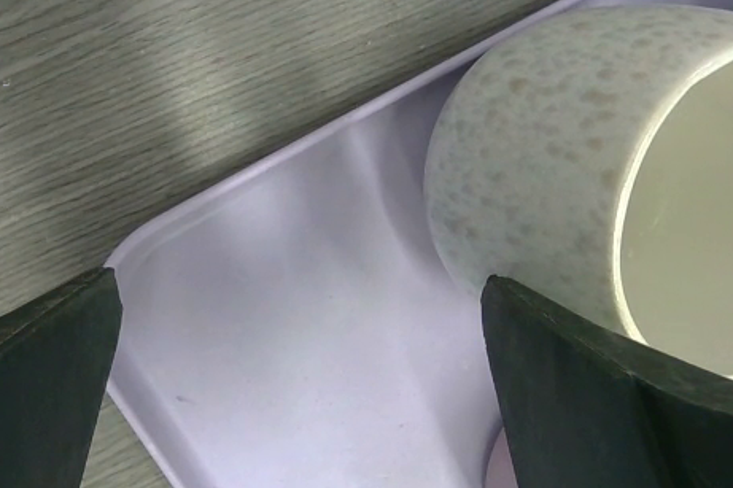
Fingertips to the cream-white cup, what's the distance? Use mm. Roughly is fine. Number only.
74
